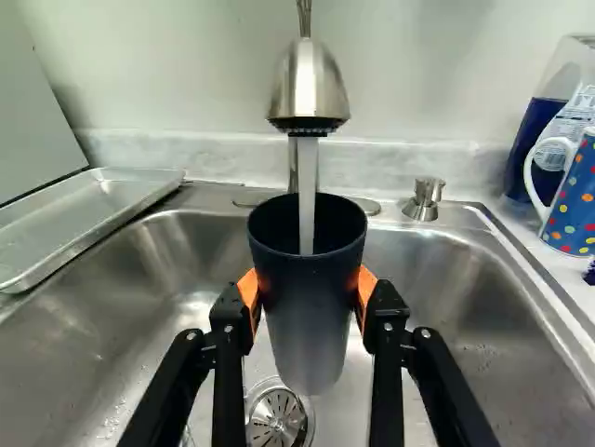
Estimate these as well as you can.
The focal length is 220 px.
### how far away is the shallow silvery rectangular tray at (79, 219) from the camera in this shot
350 mm

### From the camera's point of view, which is nearer: the sink at (465, 290) or point (76, 24)?
the sink at (465, 290)

### Say the depth of point (114, 43).
379 mm

### From this vantage point, how far off is point (471, 162)?
375 mm

### distance from camera to point (99, 321)?
299 mm

